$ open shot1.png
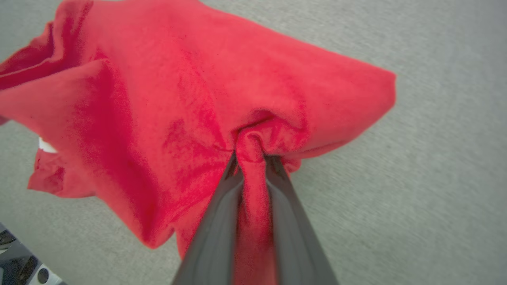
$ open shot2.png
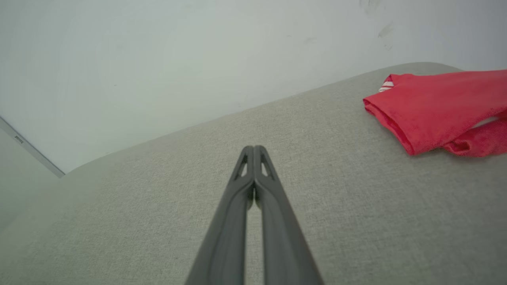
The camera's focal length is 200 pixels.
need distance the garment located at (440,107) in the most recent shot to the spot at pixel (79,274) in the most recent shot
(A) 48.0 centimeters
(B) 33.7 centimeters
(A)
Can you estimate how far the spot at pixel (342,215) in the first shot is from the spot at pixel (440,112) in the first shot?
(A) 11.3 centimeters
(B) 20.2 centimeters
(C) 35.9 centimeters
(A)
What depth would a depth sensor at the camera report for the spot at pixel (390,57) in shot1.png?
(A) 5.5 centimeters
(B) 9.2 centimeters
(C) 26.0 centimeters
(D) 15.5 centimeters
(D)
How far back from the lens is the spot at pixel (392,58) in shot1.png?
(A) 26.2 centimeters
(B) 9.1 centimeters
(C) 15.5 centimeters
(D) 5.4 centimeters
(C)
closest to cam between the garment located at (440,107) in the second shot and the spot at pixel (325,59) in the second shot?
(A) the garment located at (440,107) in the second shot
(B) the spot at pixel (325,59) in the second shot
(A)
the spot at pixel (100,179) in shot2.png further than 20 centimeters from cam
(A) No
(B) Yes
(B)
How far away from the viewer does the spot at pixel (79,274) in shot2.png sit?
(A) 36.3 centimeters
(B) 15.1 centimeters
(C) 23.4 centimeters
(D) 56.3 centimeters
(C)
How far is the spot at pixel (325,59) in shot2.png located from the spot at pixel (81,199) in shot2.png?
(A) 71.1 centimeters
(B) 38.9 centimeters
(A)
